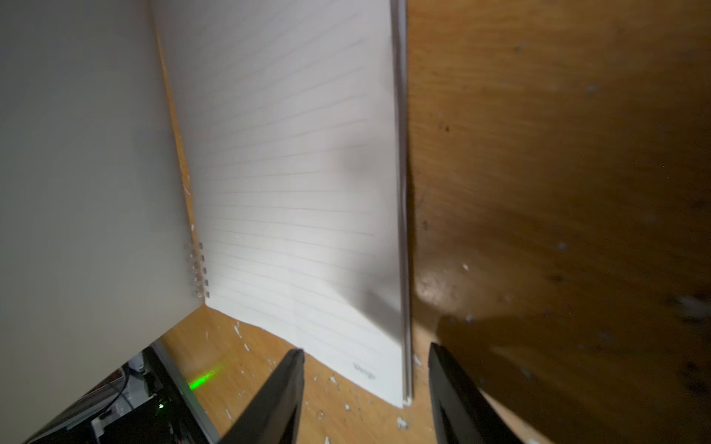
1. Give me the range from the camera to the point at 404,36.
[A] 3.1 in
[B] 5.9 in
[A] 3.1 in
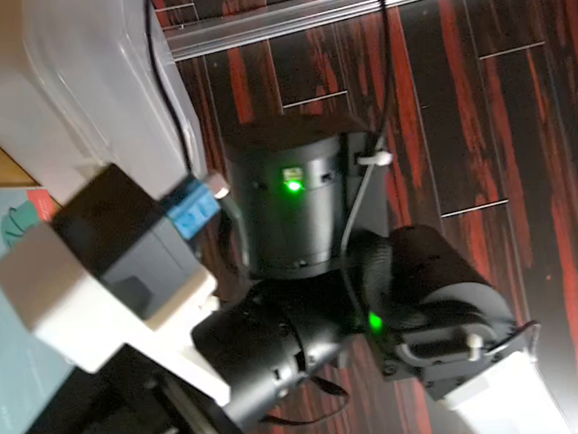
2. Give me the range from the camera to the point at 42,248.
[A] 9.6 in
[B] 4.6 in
[B] 4.6 in
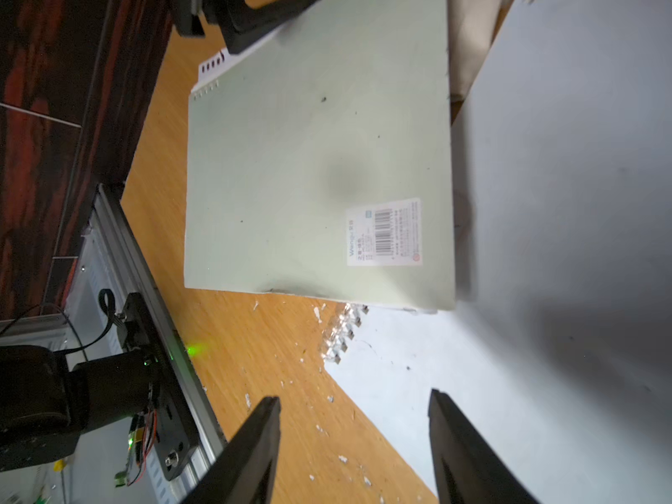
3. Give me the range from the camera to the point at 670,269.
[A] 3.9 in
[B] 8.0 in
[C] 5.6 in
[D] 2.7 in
[A] 3.9 in
